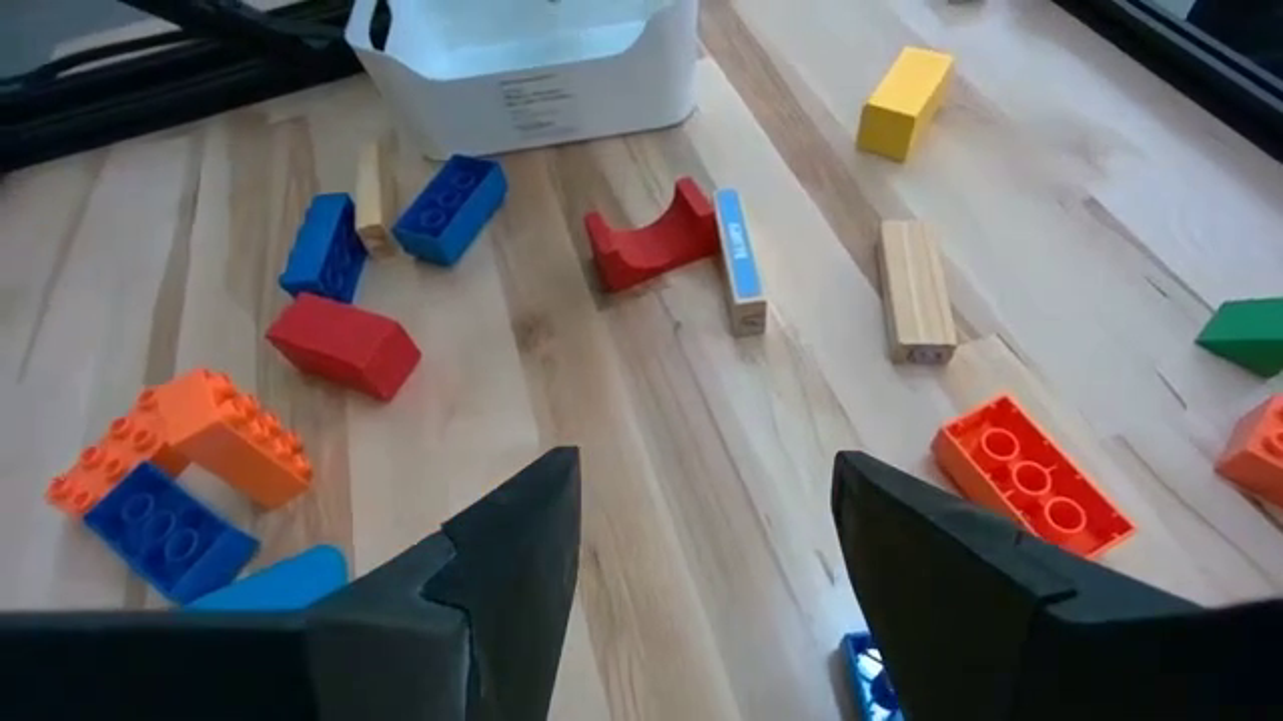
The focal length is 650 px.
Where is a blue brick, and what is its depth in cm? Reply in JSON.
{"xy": [181, 547], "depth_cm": 26.1}
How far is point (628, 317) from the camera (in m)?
0.33
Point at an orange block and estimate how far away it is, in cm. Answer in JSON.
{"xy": [225, 431], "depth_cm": 24.4}
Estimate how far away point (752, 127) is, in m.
0.40
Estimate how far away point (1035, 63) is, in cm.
40.0
